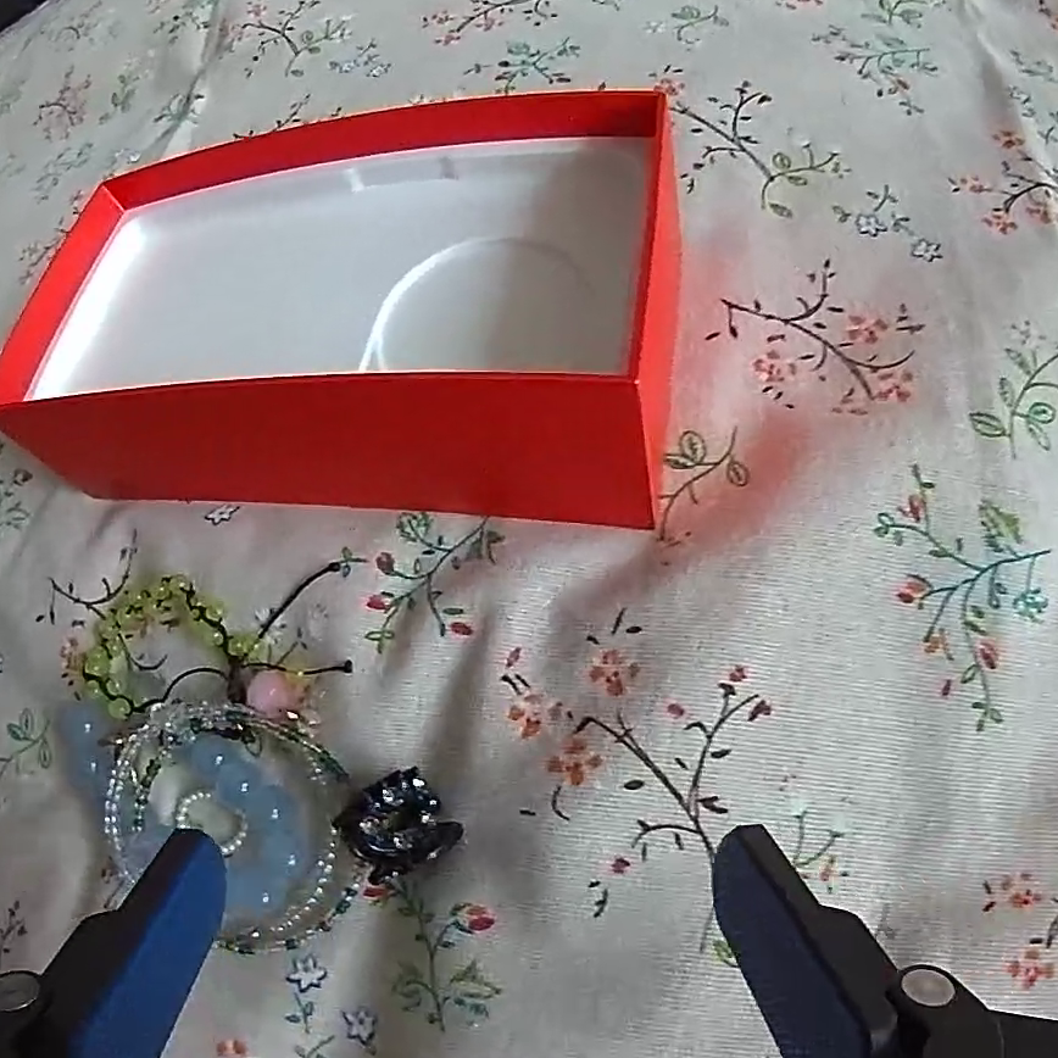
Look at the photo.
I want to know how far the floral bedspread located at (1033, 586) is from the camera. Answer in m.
About 0.134 metres from the camera.
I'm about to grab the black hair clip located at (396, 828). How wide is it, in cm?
Maybe 2.2 centimetres.
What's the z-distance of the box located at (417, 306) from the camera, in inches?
Maybe 6.5 inches.
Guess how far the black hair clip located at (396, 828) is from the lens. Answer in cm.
Its depth is about 15.9 centimetres.
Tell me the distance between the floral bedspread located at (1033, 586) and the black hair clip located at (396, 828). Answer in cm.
About 15.3 centimetres, straight-line.
